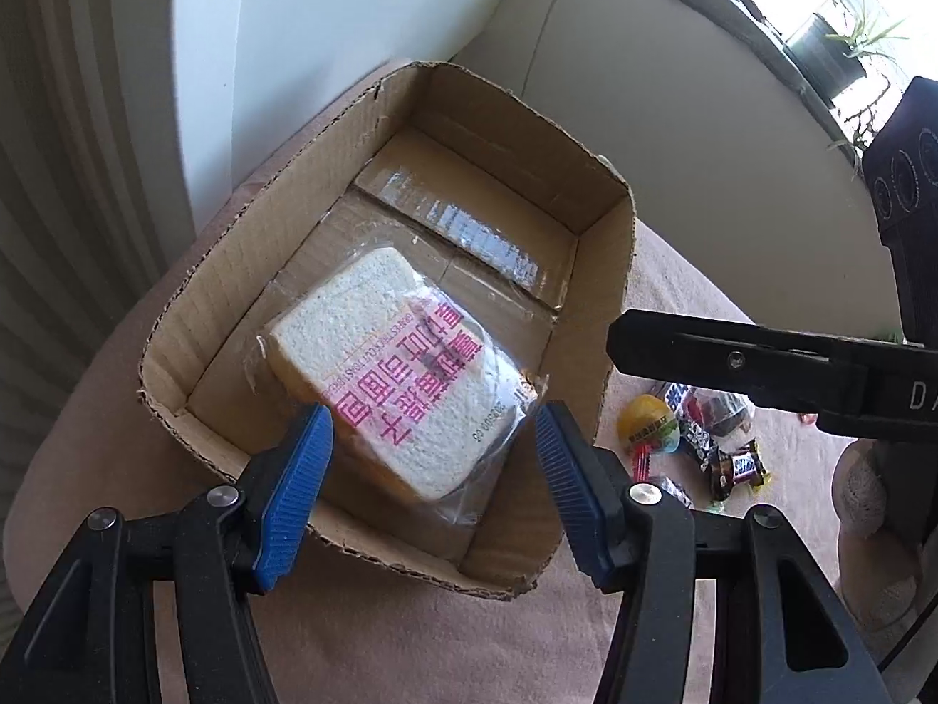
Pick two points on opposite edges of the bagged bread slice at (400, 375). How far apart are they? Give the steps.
Real size ≈ 10.0 cm
Edges: (317, 287), (480, 460)
Apparent size = √((480 − 317)² + (460 − 287)²) = 238 px
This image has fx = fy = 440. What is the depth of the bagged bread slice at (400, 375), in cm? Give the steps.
Depth = focal length × real size ÷ apparent size = 440 × 10.0 ÷ 238 = 18.5 cm
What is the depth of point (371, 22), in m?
0.262
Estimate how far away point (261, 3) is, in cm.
14.3
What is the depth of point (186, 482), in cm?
15.8
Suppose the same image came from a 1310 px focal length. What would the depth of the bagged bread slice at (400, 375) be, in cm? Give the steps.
Depth = focal length × real size ÷ apparent size = 1310 × 10.0 ÷ 238 = 55.0 cm
